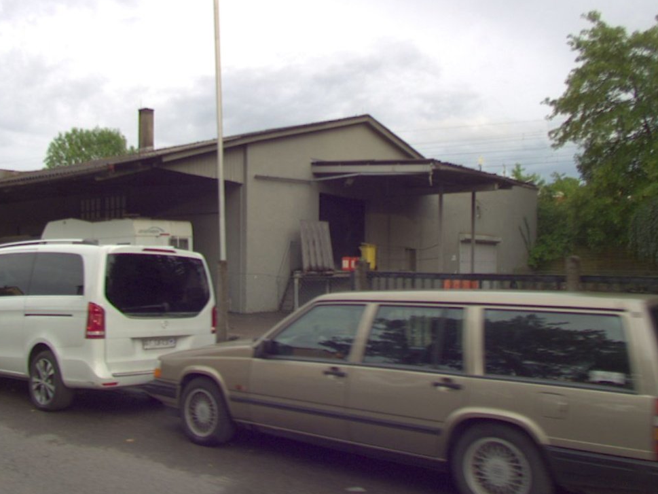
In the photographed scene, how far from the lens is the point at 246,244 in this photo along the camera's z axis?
20.1 meters

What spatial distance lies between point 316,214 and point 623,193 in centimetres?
2290

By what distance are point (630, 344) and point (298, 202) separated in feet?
60.4

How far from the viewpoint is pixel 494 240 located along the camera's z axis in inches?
1305

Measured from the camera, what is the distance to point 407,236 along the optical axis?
89.7 feet

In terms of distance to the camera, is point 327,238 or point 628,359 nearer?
point 628,359

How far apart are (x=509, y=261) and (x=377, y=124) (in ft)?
44.5

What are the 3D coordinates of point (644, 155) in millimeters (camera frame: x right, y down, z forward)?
(14878, -4214, 33547)

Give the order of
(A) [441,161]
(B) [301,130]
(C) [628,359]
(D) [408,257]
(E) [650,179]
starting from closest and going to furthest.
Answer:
(C) [628,359]
(A) [441,161]
(B) [301,130]
(D) [408,257]
(E) [650,179]

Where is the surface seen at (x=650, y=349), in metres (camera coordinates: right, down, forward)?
(1.79, 0.56, 3.93)

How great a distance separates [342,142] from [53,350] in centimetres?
1791

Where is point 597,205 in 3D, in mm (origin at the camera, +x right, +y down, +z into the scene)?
(13124, -1982, 34561)

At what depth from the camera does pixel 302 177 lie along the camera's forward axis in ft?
73.0

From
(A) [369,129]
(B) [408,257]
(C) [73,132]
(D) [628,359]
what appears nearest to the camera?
(D) [628,359]

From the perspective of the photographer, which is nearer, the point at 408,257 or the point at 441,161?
the point at 441,161

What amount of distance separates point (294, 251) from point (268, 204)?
1874mm

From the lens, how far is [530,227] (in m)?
37.5

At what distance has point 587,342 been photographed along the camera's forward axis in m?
4.20

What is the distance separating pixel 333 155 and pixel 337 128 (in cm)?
93

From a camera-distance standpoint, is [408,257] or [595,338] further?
[408,257]

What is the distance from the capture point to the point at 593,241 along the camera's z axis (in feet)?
133

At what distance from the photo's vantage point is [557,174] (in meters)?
40.9

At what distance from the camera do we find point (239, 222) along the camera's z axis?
2032cm
